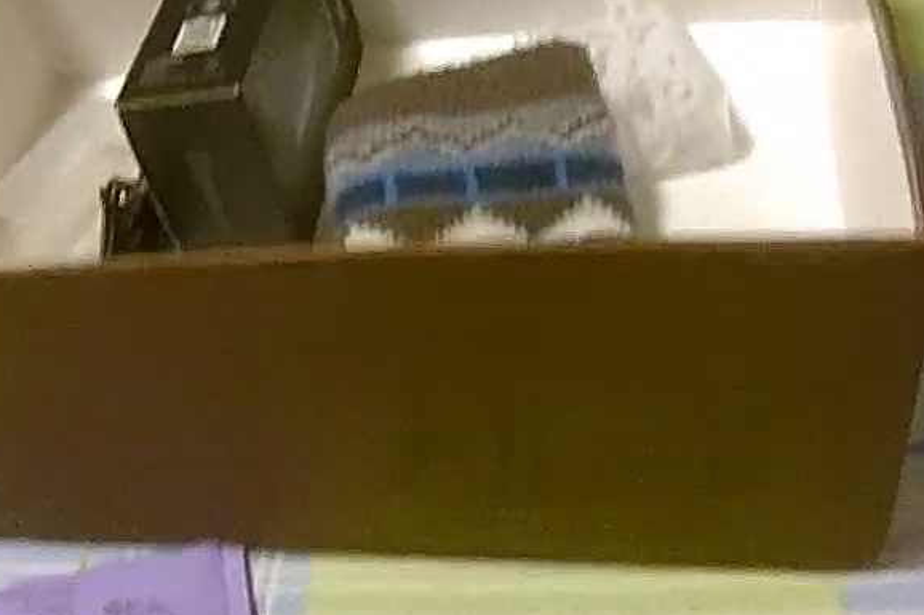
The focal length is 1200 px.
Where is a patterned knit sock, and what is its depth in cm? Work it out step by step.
Pixel: (499, 147)
Edge pixels: (327, 149), (616, 140)
Apparent span = sqrt((616 - 327)**2 + (149 - 140)**2) = 289 px
True span ~ 9.0 cm
Depth = focal length * true span / apparent span = 1200 * 9.0 / 289 = 37.4 cm
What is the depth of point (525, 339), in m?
0.25
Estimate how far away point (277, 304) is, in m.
0.26
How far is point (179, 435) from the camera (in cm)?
30.7
